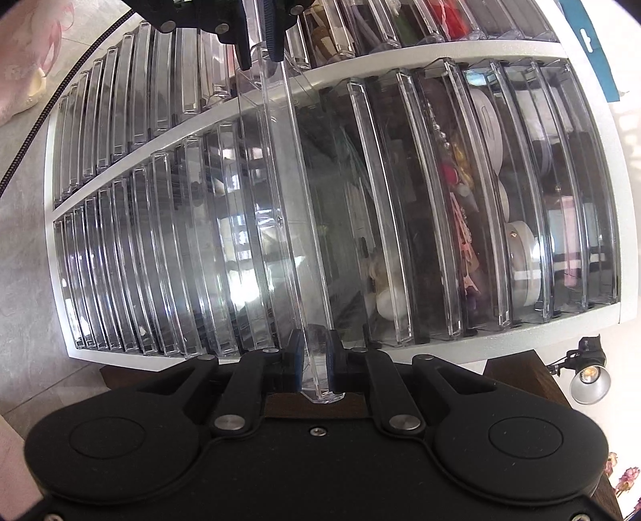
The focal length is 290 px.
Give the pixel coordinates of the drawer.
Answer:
(297, 225)

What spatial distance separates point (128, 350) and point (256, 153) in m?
0.318

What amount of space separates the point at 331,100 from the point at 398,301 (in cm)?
18.9

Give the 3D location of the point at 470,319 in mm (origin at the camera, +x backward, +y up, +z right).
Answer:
(-226, -47, 130)

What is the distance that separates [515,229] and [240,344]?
28.4cm

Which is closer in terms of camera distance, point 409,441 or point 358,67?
point 409,441

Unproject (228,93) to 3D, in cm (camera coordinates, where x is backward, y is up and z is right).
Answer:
(-26.9, 18.1, -9.3)

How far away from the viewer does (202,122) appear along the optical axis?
10.83 inches

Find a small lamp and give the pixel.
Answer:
(589, 381)

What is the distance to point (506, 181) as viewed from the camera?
211 millimetres

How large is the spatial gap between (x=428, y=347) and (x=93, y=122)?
21.78 inches

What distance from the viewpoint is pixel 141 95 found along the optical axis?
1.002 ft

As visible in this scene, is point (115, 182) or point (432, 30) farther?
point (115, 182)

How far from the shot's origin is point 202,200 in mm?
290

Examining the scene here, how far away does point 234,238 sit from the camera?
0.284 meters

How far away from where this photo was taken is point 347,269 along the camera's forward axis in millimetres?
259

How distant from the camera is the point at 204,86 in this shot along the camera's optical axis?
0.279 metres

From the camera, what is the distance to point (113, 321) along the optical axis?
1.164 feet
